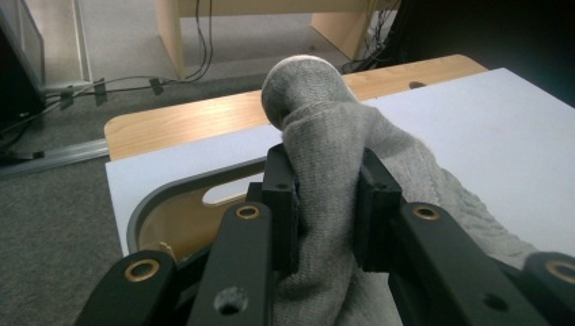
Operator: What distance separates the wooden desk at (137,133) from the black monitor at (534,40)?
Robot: Looks like 51.4 inches.
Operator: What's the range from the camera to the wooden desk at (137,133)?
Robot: 15.4 inches or so.
